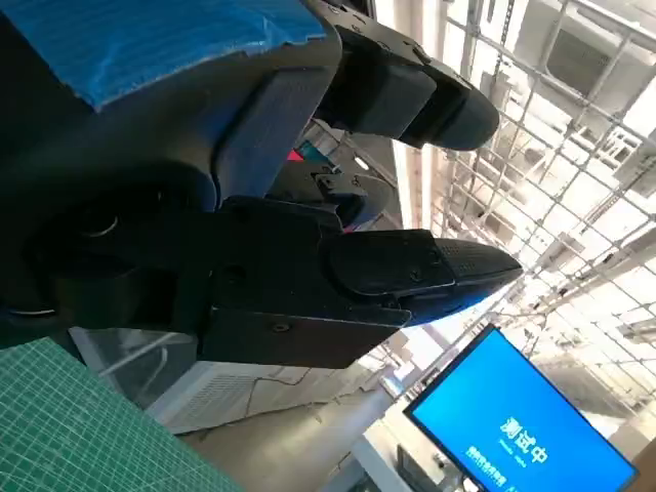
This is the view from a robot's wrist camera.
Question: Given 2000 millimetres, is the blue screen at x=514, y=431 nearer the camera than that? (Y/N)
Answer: Y.

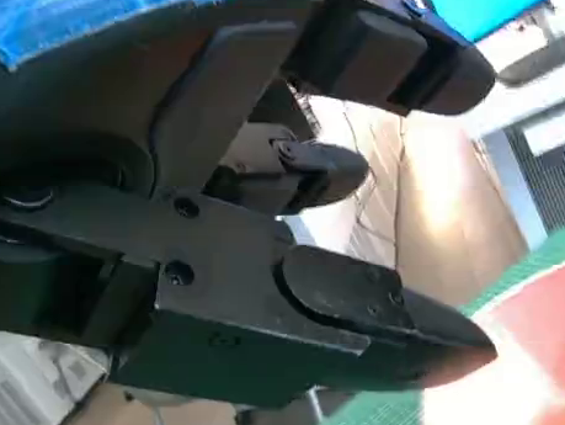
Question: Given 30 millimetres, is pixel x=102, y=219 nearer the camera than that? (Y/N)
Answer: N.

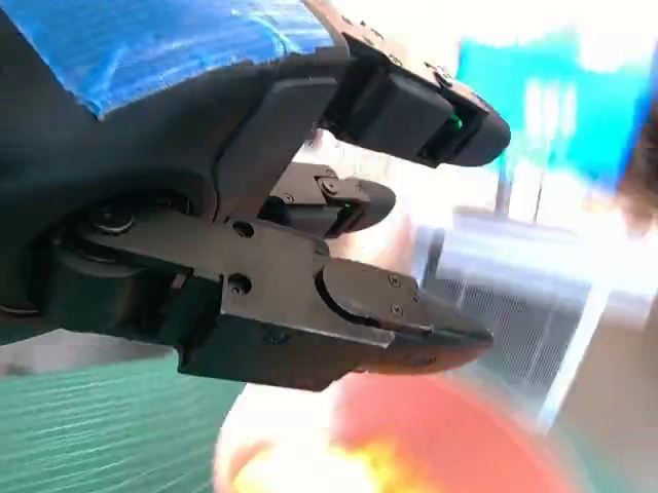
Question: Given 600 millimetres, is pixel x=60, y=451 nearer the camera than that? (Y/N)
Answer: Y.

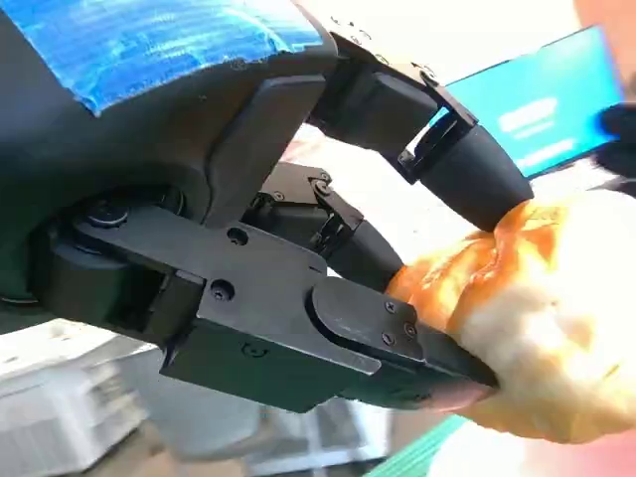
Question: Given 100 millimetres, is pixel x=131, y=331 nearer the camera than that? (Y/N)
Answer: Y.

